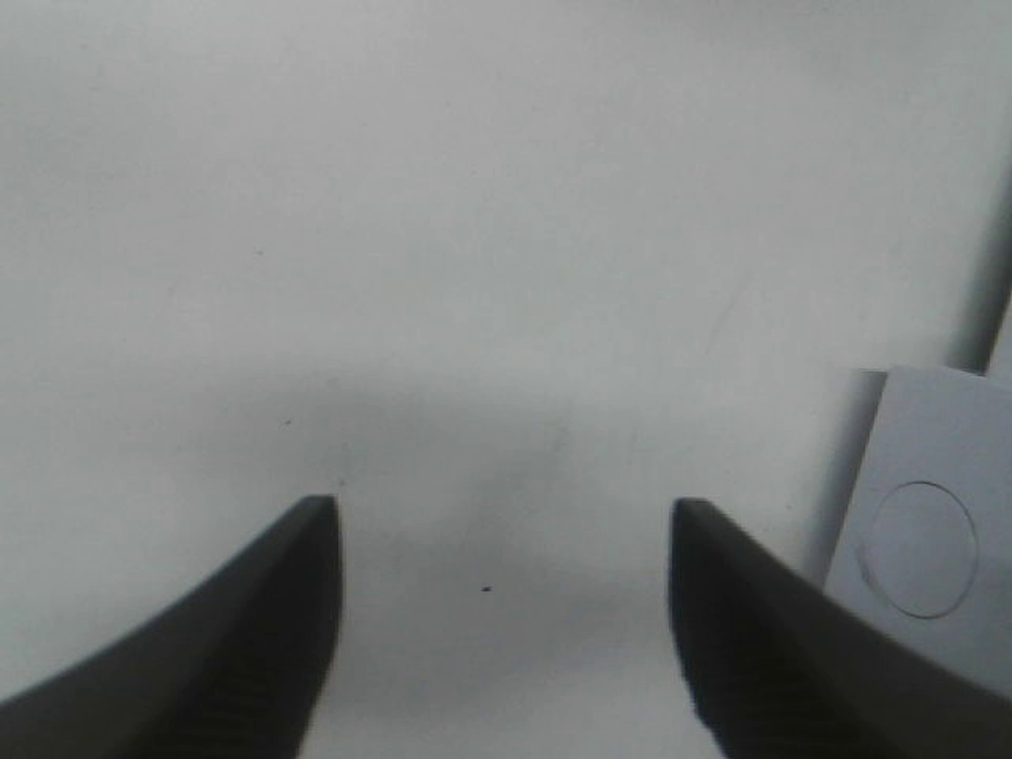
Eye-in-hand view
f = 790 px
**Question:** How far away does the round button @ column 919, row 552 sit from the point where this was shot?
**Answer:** 21.1 cm

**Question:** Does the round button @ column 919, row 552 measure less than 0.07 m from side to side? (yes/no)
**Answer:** yes

